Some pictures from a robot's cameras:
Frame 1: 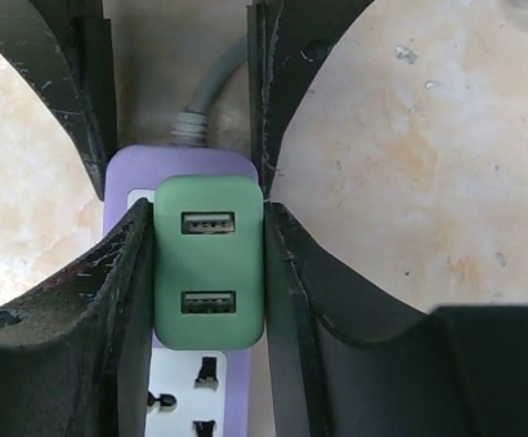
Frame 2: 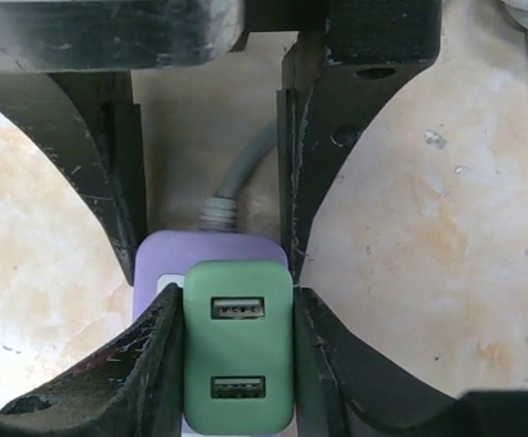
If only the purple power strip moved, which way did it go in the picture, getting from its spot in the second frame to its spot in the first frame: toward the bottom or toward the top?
toward the top
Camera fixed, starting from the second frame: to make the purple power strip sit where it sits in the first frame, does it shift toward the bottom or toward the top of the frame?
toward the top
